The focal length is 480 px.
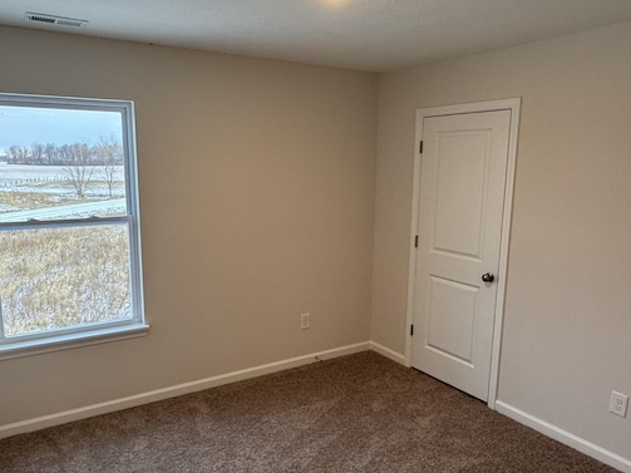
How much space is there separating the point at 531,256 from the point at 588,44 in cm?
119

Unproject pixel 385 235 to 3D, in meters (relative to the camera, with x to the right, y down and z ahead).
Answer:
(0.58, -0.01, 4.03)

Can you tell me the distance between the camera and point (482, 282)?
3292 millimetres

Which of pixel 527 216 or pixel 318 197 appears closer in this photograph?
pixel 527 216

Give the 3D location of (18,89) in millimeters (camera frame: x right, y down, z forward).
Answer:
(-1629, -803, 2597)

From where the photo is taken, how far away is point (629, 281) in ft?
8.29

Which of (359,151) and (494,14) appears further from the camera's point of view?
(359,151)

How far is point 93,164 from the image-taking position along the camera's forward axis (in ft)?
9.62

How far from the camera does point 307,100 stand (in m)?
3.62

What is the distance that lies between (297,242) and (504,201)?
149 cm

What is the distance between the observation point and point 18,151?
2.69 m

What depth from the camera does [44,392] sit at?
283 cm

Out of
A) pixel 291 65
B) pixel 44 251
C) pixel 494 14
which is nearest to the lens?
pixel 494 14

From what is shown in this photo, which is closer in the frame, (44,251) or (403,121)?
(44,251)

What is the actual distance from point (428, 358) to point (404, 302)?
46 centimetres

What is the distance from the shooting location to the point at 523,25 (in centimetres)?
255

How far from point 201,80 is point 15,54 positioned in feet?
3.45

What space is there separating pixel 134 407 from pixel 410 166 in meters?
2.62

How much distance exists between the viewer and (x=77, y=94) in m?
2.76

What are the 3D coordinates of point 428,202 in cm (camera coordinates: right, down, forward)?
(84, -25, 363)

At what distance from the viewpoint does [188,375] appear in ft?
11.0

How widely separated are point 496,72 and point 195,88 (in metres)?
1.91

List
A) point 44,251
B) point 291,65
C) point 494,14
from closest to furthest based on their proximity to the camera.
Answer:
point 494,14, point 44,251, point 291,65
